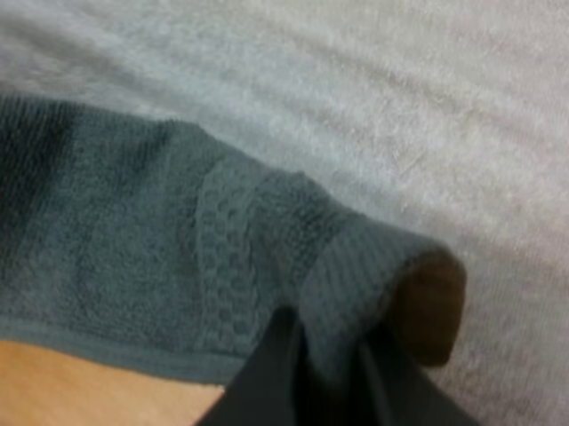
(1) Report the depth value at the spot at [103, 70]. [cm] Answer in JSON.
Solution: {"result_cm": 35.7}
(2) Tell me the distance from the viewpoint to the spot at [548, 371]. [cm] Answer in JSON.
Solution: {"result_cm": 31.3}
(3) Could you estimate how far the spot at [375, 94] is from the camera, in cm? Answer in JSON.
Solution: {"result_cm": 34.4}
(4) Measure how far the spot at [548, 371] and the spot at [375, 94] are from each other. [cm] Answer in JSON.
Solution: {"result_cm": 19.4}
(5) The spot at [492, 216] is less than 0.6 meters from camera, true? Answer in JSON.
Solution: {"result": true}
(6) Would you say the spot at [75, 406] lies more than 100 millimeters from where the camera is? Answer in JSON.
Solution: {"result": true}
